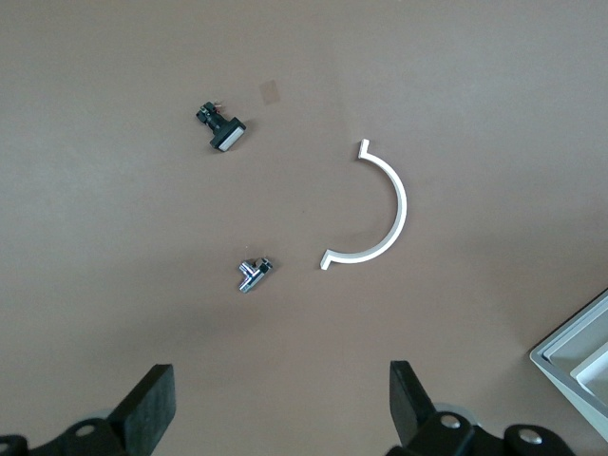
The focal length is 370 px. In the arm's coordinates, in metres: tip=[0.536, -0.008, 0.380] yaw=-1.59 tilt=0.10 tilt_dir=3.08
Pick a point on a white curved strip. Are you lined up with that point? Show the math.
White curved strip: pixel (336, 256)
Where the gripper would land: (301, 226)
Offset right in the picture ≈ 0.051 m
Offset up in the picture ≈ -0.044 m
Picture right, in the arm's axes = (cos(yaw), sin(yaw)) = (cos(-1.59), sin(-1.59)) = (-0.019, -1.000)
Picture up, in the arm's axes = (-sin(yaw), cos(yaw)) = (1.000, -0.019)
Move = offset right × picture right + offset up × picture up = 0.051 × (-0.019, -1.000) + (-0.044) × (1.000, -0.019) = (-0.045, -0.050) m
New position = tip + move = (0.536, -0.008) + (-0.045, -0.050) = (0.491, -0.058) m
Distance to move = √((-0.045)² + (-0.050)²) = 0.067 m
Lined up (within 0.02 m)? 0.067 ≥ 0.02, so no
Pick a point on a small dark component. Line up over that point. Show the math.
Small dark component: pixel (226, 132)
Where the gripper would land: (301, 226)
Offset right in the picture ≈ -0.098 m
Offset up in the picture ≈ 0.134 m
Picture right, in the arm's axes = (cos(yaw), sin(yaw)) = (cos(-1.59), sin(-1.59)) = (-0.019, -1.000)
Picture up, in the arm's axes = (-sin(yaw), cos(yaw)) = (1.000, -0.019)
Move = offset right × picture right + offset up × picture up = -0.098 × (-0.019, -1.000) + 0.134 × (1.000, -0.019) = (0.136, 0.095) m
New position = tip + move = (0.536, -0.008) + (0.136, 0.095) = (0.672, 0.087) m
Distance to move = √(0.136² + 0.095²) = 0.166 m
Lined up already (within 0.02 m)? 0.166 ≥ 0.02, so no
